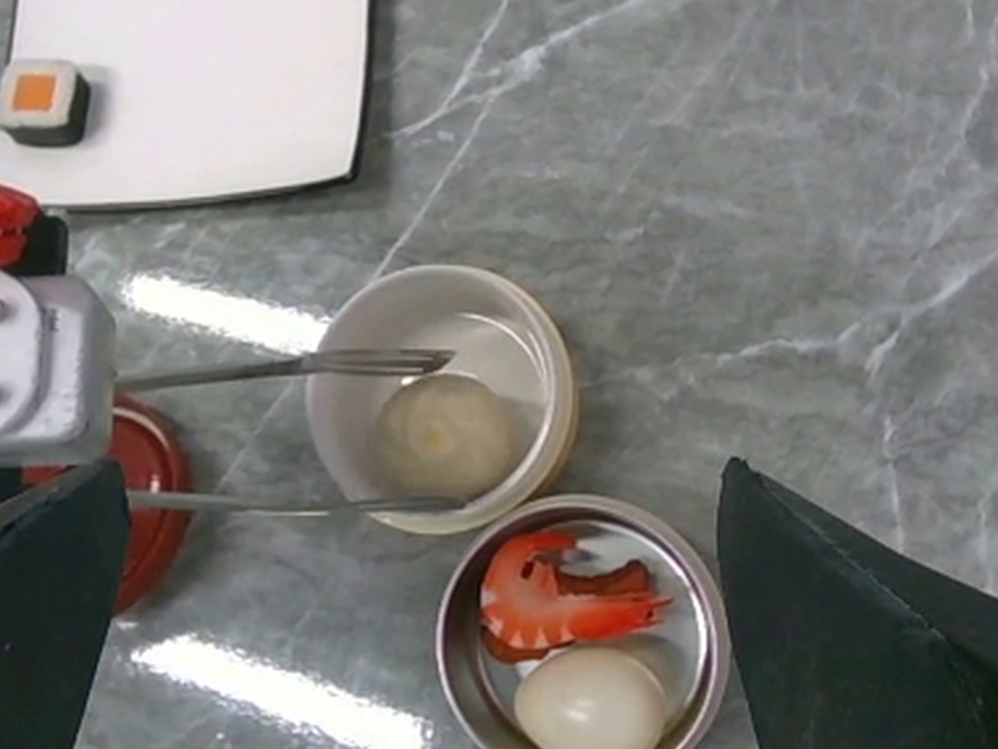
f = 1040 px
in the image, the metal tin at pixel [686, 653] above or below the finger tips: below
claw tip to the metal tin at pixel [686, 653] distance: 31.3 cm
